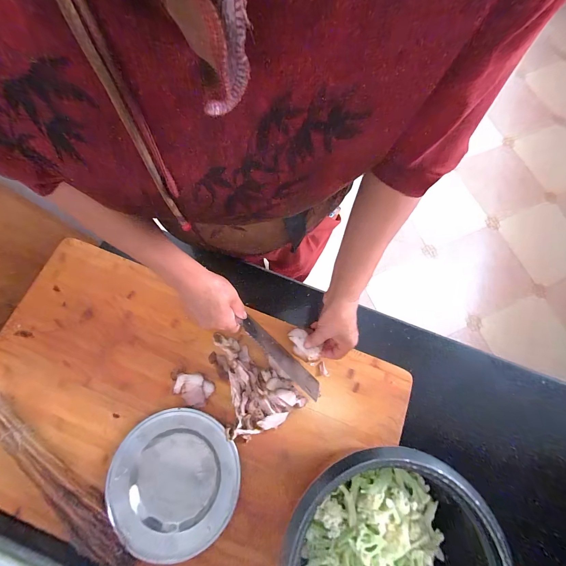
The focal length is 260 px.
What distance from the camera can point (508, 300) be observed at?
4.757ft

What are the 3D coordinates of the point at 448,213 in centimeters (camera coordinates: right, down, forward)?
(102.8, -43.5, 163.6)

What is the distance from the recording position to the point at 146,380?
0.48 m

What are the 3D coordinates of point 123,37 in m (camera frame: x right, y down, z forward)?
(-0.079, -0.122, 0.130)

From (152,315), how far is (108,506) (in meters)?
0.31

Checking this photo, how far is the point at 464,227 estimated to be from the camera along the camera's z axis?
1.57m

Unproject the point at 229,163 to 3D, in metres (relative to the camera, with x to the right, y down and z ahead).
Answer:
(-0.039, -0.087, 0.191)

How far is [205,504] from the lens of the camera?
437 mm

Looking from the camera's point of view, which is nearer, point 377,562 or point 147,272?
point 377,562

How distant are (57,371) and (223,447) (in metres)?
0.34

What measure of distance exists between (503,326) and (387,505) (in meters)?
1.47

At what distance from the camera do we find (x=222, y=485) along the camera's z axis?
0.44 m

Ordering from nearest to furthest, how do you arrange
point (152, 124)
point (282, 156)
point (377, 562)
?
point (152, 124)
point (282, 156)
point (377, 562)

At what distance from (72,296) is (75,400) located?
19.8 centimetres

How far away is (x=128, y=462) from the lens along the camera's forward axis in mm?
444

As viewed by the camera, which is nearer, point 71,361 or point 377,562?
point 377,562

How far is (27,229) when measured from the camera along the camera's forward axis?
59.2 centimetres

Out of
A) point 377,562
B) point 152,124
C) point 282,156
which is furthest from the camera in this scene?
point 377,562

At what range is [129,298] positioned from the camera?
0.52 meters

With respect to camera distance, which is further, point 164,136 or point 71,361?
point 71,361

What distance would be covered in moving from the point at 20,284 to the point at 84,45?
69.3 centimetres

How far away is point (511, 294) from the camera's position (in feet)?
4.81

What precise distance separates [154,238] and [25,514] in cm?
51.7
